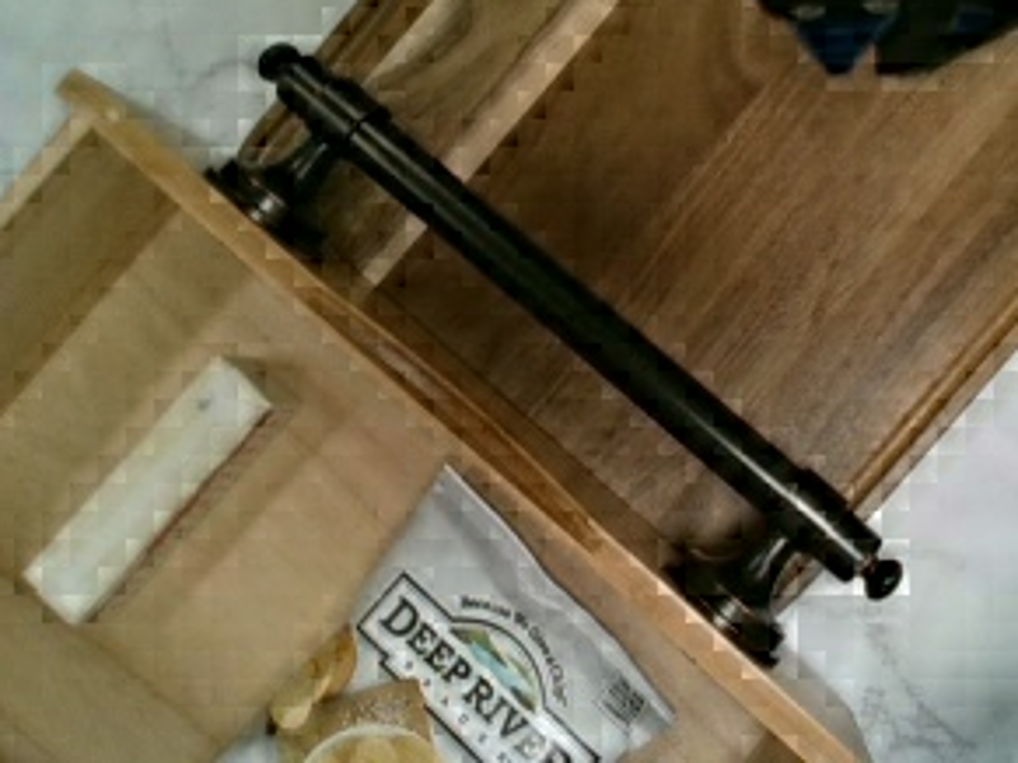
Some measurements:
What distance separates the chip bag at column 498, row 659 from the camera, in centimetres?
Around 41.0 centimetres.
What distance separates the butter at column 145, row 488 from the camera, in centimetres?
Around 42.4 centimetres.
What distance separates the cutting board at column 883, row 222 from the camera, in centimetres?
Around 44.4 centimetres.
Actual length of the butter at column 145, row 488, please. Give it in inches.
4.6 inches or so.
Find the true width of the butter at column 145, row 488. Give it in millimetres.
Approximately 29 millimetres.
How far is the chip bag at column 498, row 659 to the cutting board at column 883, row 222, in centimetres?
23.1 centimetres or so.
